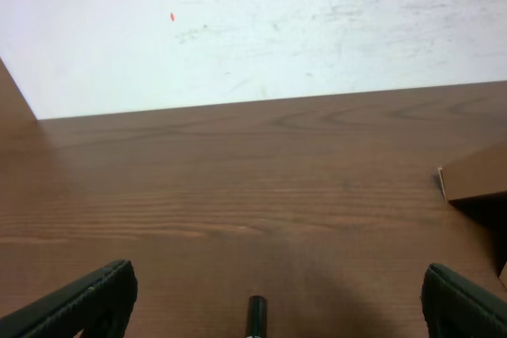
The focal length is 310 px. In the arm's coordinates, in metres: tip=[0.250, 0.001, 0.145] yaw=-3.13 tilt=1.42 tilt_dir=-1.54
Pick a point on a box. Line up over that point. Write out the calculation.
Box: at (497, 172)
Where the gripper would land: below the image
Offset right in the image ≈ 0.169 m
Offset up in the image ≈ 0.138 m
Image right, in the arm's axes = (cos(yaw), sin(yaw)) = (cos(-3.13), sin(-3.13)) = (-1.000, -0.012)
Image up, in the arm's axes = (-sin(yaw), cos(yaw)) = (0.012, -1.000)
Move = offset right × image right + offset up × image up = 0.169 × (-1.000, -0.012) + 0.138 × (0.012, -1.000) = (-0.167, -0.140) m
New position = tip + move = (0.250, 0.001) + (-0.167, -0.140) = (0.083, -0.139) m
Length of the move = √((-0.167)² + (-0.140)²) = 0.218 m
Already lined up (within 0.02 m)? 0.218 ≥ 0.02, so no
